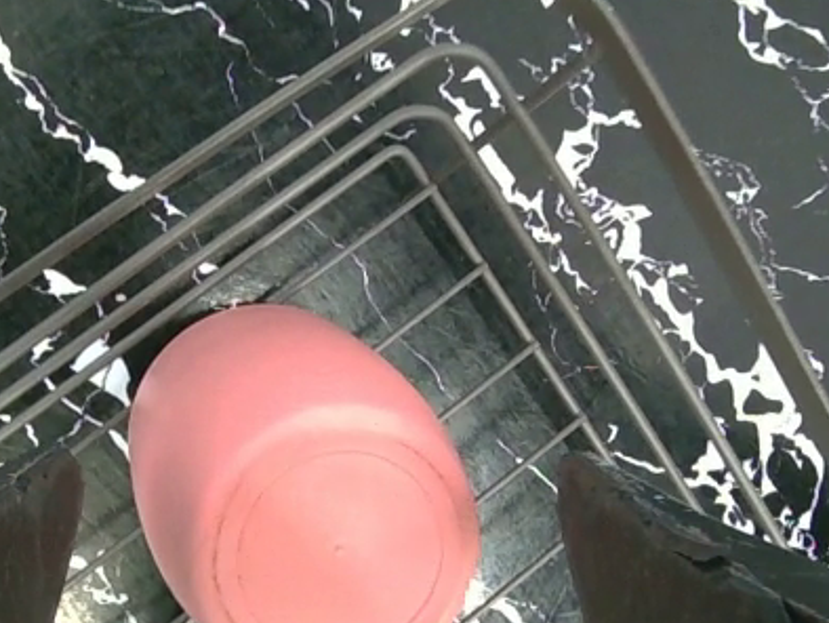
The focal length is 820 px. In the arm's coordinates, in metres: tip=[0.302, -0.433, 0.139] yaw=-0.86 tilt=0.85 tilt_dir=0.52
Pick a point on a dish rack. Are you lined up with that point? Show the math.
Dish rack: pixel (562, 104)
Where the gripper would land, going straight down: (322, 469)
Offset right in the picture ≈ 0.107 m
Offset up in the picture ≈ 0.104 m
Picture right, in the arm's axes = (cos(yaw), sin(yaw)) = (cos(-0.86), sin(-0.86)) = (0.652, -0.758)
Picture up, in the arm's axes = (-sin(yaw), cos(yaw)) = (0.758, 0.652)
Move = offset right × picture right + offset up × picture up = 0.107 × (0.652, -0.758) + 0.104 × (0.758, 0.652) = (0.149, -0.013) m
Target = tip + move = (0.302, -0.433) + (0.149, -0.013) = (0.451, -0.446) m
Distance to move = √(0.149² + (-0.013)²) = 0.150 m
Lined up (within 0.02 m)? 0.150 ≥ 0.02, so no
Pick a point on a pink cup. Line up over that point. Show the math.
Pink cup: pixel (299, 493)
Where the gripper would land, going straight down: (322, 469)
Offset right in the picture ≈ -0.007 m
Offset up in the picture ≈ -0.002 m
Picture right, in the arm's axes = (cos(yaw), sin(yaw)) = (cos(-0.86), sin(-0.86)) = (0.652, -0.758)
Picture up, in the arm's axes = (-sin(yaw), cos(yaw)) = (0.758, 0.652)
Move = offset right × picture right + offset up × picture up = -0.007 × (0.652, -0.758) + (-0.002) × (0.758, 0.652) = (-0.006, 0.004) m
Target = tip + move = (0.302, -0.433) + (-0.006, 0.004) = (0.296, -0.429) m
Distance to move = √((-0.006)² + 0.004²) = 0.007 m
Already lined up (within 0.02 m)? 0.007 < 0.02, so yes
